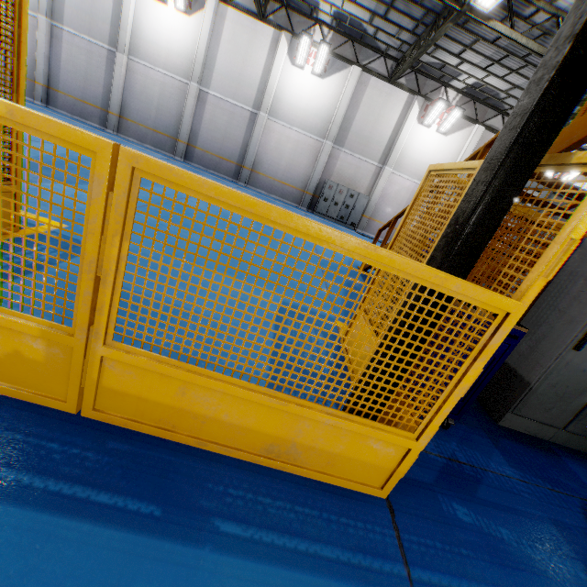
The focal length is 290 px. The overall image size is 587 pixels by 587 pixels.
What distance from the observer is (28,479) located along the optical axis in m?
1.35

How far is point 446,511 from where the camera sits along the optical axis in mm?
2043

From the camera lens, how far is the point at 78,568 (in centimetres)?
116

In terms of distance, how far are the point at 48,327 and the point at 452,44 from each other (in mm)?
18031

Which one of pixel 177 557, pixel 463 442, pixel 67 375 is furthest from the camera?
pixel 463 442

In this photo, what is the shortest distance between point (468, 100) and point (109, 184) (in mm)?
21514

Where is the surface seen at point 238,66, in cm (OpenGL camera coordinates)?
(-304, 1245, -1609)

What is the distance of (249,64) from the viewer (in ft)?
52.7

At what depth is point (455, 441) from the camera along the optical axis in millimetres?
2799

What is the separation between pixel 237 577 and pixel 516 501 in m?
2.37

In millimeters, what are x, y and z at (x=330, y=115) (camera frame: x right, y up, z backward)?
(2142, 10285, -16922)

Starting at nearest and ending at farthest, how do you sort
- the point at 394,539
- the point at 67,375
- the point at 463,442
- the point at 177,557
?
the point at 177,557 < the point at 67,375 < the point at 394,539 < the point at 463,442

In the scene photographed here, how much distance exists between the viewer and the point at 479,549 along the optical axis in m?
1.87

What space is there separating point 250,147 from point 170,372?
18278 millimetres

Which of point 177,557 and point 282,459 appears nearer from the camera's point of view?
point 177,557

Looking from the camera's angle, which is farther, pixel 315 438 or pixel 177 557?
pixel 315 438

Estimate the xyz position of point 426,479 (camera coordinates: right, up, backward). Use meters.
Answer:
(1.01, -1.42, -2.24)

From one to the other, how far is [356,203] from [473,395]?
16.8 meters

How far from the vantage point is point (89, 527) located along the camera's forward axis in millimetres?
1277

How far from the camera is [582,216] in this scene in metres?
1.32

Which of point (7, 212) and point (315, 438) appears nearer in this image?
point (315, 438)

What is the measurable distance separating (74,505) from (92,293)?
37.9 inches

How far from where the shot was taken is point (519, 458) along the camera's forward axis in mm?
2945
